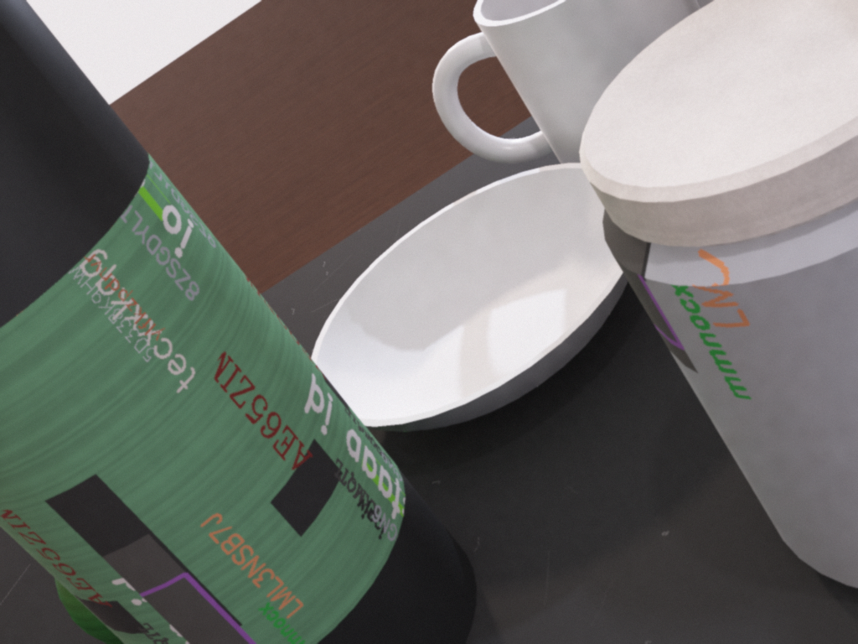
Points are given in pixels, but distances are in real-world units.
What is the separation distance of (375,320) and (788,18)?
0.843 ft

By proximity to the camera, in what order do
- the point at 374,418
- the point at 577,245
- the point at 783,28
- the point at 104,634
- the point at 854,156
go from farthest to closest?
the point at 577,245, the point at 374,418, the point at 104,634, the point at 783,28, the point at 854,156

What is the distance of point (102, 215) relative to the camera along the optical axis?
269mm

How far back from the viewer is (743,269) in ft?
0.743

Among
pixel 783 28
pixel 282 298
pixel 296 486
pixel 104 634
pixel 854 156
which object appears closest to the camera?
pixel 854 156

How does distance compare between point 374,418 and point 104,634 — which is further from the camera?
point 374,418

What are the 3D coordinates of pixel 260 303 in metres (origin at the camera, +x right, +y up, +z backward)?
(-0.043, 0.005, -0.313)

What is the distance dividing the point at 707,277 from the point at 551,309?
0.211 m

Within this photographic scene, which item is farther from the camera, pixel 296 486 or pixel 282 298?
pixel 282 298

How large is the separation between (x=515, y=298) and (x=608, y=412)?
0.287 feet

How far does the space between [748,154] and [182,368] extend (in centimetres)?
13.6

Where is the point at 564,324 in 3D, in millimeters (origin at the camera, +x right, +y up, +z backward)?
(47, -1, -431)

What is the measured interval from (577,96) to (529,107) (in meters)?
0.030

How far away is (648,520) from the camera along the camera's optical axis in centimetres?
34.1

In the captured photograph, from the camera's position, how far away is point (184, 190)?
3.479 metres

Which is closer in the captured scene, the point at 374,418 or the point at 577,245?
the point at 374,418

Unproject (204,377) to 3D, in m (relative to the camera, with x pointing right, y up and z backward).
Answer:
(-0.052, -0.013, -0.285)

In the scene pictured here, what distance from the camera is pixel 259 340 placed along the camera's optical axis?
30.2cm

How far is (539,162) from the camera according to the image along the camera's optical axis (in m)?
0.548

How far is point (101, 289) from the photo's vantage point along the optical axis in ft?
0.879

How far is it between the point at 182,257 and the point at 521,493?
0.473 ft

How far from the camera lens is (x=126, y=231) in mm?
274

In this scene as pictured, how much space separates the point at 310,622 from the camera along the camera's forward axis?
0.310 meters
